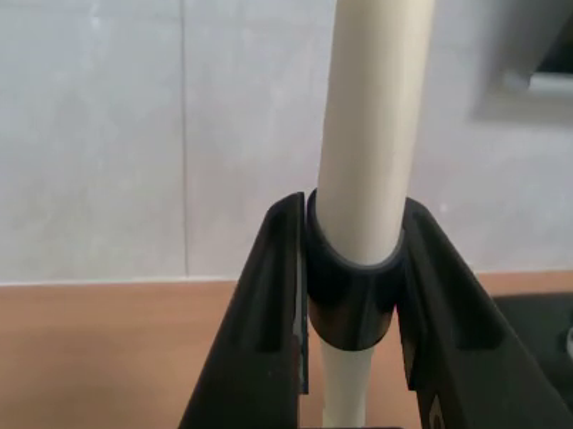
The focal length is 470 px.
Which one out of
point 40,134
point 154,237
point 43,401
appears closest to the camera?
point 43,401

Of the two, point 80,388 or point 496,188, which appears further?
point 496,188

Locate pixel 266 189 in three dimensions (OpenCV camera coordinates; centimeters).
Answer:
(-2.9, -3.7, 71.1)

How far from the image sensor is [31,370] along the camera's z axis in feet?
1.827

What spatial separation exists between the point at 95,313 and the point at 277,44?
1.426 ft

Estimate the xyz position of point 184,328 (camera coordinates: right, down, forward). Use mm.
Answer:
(-140, 158, 644)

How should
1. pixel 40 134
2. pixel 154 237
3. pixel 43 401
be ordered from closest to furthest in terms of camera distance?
pixel 43 401
pixel 40 134
pixel 154 237

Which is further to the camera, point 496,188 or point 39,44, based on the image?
point 496,188

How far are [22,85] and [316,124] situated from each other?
0.371 meters

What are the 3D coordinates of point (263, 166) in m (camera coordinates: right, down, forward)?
(-0.032, -0.069, 0.690)

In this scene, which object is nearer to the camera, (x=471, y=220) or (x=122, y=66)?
(x=122, y=66)

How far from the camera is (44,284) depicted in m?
0.684

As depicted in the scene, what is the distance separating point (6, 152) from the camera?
61.9 centimetres

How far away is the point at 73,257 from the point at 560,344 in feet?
2.531

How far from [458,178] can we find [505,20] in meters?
0.245

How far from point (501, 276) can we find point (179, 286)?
23.40 inches

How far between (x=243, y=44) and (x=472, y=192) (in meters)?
0.451

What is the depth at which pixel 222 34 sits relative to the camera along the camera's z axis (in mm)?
587

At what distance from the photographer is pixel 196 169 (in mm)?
675

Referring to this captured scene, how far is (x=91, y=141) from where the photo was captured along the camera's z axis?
2.066ft

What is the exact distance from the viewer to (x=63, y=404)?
523 millimetres

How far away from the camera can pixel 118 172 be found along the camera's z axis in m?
0.659

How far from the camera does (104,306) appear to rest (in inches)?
26.03
